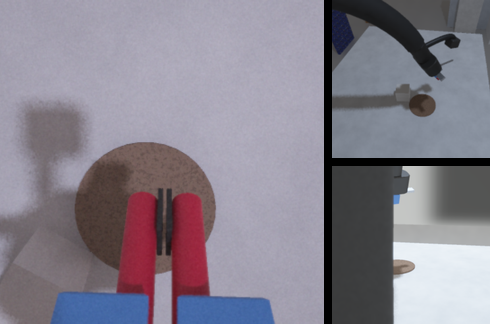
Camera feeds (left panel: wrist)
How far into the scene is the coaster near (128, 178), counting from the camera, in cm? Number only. 22.5
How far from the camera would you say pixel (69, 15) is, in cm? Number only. 20.3
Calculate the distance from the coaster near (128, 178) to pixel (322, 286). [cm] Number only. 16.6
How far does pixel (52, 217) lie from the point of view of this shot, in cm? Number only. 23.4
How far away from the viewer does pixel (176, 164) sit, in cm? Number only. 22.4
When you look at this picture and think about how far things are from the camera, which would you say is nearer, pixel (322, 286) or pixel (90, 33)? pixel (90, 33)
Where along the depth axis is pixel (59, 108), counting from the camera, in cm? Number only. 21.6
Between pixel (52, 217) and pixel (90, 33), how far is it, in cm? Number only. 12.4
